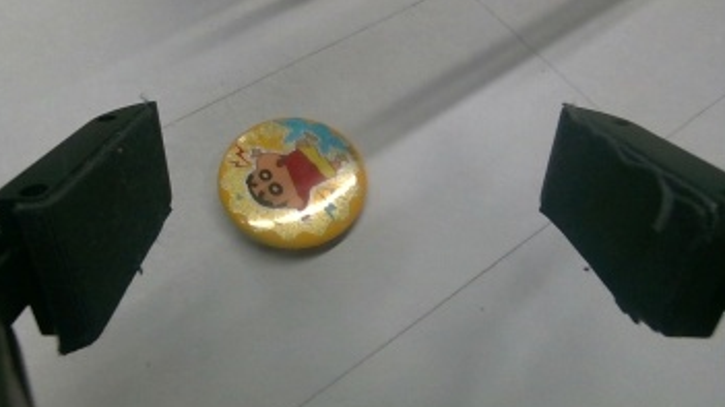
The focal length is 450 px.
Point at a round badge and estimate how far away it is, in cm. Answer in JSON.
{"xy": [292, 166], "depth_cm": 13.3}
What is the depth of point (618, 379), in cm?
11.4
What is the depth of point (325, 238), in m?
0.12
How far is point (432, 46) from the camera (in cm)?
16.4
